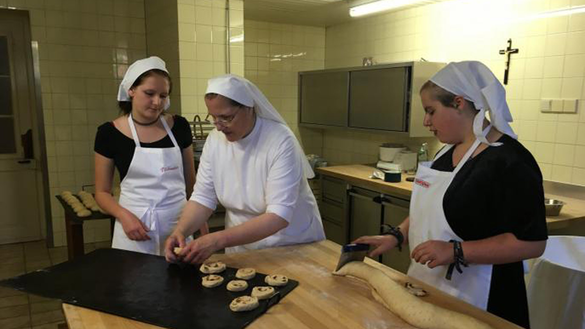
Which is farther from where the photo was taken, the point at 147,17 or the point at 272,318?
the point at 147,17

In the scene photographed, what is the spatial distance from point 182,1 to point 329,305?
298 centimetres

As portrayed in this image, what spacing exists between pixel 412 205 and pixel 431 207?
12 cm

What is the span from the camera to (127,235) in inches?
73.2

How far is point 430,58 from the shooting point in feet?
12.3

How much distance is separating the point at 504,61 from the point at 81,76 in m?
3.67

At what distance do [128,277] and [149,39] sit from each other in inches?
135

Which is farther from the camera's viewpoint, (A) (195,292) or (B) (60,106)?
(B) (60,106)

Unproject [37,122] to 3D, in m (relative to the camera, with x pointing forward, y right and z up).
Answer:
(4.13, -2.37, 0.39)

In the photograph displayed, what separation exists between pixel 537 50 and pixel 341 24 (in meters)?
2.34

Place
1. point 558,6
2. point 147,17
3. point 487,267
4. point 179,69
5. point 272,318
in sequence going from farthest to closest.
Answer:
1. point 147,17
2. point 179,69
3. point 558,6
4. point 487,267
5. point 272,318

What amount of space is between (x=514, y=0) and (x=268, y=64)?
257 centimetres

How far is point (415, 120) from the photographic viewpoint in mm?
3504

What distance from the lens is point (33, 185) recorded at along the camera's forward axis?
4414 millimetres

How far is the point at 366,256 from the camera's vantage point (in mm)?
1565

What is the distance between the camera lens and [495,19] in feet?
10.5

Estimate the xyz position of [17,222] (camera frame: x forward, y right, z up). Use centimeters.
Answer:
(440, -273, -57)

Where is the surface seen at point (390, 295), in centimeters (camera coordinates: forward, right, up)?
(121, 27, -36)

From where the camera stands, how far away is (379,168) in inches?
155

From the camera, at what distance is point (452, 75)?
1395 millimetres

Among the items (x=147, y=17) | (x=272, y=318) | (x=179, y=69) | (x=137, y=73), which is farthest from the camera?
(x=147, y=17)

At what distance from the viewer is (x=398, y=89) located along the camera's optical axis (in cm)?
355

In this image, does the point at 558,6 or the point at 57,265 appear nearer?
the point at 57,265
